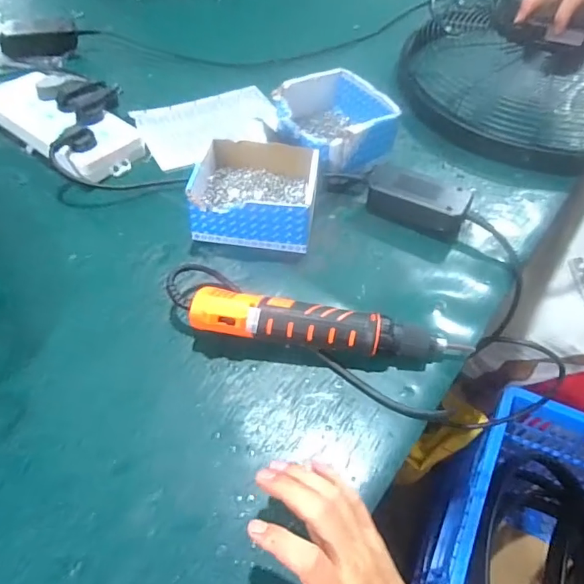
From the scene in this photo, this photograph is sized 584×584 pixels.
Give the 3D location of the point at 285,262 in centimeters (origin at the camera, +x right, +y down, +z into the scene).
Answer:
(-0.8, -3.3, 53.9)

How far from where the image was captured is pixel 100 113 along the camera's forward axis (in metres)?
0.645

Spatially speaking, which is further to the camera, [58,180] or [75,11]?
[75,11]

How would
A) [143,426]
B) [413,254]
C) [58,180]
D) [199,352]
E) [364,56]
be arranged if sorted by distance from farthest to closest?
[364,56], [58,180], [413,254], [199,352], [143,426]

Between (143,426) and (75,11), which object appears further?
(75,11)

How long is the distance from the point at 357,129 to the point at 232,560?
0.467 meters

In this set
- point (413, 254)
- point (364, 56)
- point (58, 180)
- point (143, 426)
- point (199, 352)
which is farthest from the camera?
point (364, 56)

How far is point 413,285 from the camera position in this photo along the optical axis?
521 mm

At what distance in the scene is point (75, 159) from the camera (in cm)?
59.1

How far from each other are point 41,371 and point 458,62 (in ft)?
2.317

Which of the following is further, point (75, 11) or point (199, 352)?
point (75, 11)

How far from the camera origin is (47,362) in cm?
47.6

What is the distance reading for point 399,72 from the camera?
0.777m

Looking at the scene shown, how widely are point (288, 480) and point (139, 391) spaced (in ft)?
0.596

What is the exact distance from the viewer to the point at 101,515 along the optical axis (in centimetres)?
38.6

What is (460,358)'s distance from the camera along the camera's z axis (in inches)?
18.30

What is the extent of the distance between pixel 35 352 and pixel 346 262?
0.337 meters

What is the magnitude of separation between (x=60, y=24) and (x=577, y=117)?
2.710ft

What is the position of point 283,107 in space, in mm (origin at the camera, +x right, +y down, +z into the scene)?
(-12, -243, 633)

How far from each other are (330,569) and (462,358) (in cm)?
23.8

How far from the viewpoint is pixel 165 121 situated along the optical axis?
69.9 cm

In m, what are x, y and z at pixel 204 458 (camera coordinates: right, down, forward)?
(-0.075, 0.143, 0.412)

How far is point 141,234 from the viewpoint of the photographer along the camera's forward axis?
1.863ft
